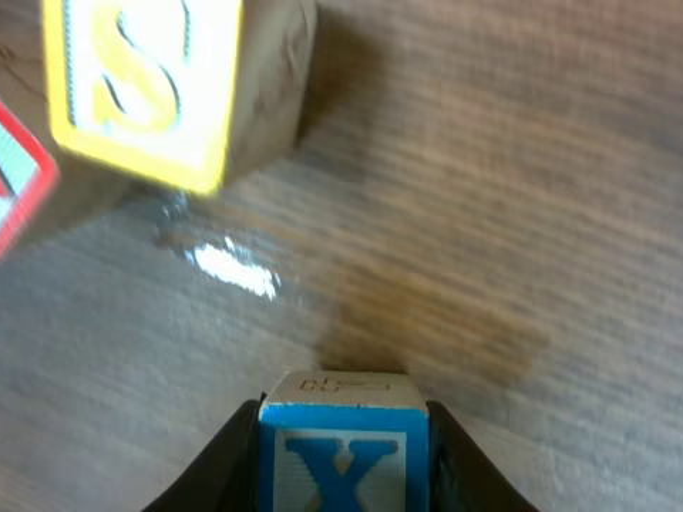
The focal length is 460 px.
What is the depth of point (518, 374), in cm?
10.1
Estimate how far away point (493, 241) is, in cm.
9.1
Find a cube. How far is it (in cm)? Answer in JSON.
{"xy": [342, 420], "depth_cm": 7.6}
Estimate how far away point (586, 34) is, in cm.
7.4
